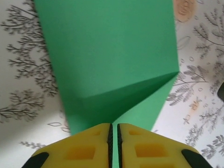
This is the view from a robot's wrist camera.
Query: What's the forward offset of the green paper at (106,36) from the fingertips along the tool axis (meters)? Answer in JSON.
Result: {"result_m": 0.038}
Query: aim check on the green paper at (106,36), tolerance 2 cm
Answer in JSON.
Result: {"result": false}
